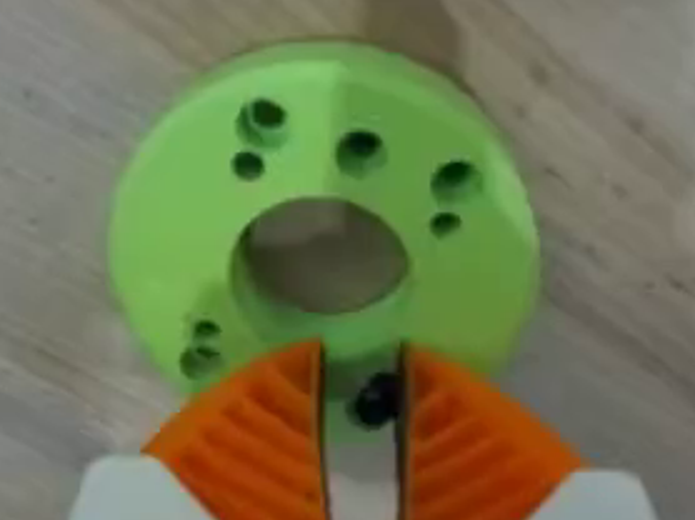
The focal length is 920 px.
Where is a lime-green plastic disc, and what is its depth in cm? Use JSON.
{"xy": [321, 121], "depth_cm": 17.6}
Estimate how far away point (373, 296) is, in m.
0.194
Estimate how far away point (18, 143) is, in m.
0.195
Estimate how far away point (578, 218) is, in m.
0.200
